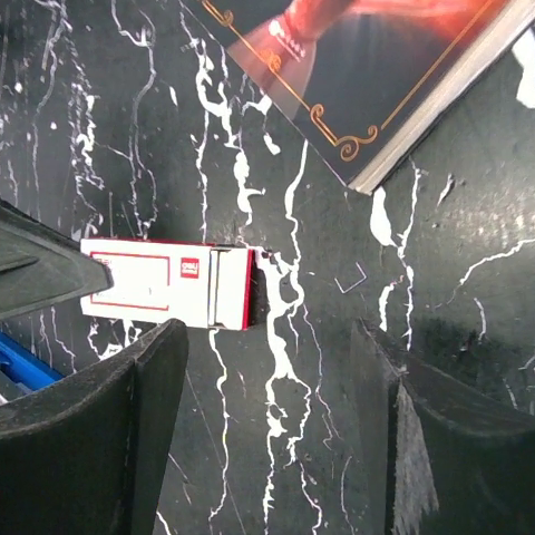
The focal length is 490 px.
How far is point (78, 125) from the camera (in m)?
0.293
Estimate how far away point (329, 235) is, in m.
0.212
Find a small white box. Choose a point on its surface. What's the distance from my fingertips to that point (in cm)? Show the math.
Where the fingertips would meet: pixel (266, 329), depth ≈ 14.9 cm
Small white box: pixel (172, 298), depth ≈ 22.8 cm
Ahead = object depth − fingertip depth = 22.8 − 14.9 = 7.9 cm
Right of the fingertips ≈ -4.8 cm
Down from the fingertips ≈ -0.5 cm
Distance = √(ahead² + right² + down²) = √(7.9² + (-4.8)² + (-0.5)²) = 9.3 cm
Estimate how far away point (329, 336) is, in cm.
21.4
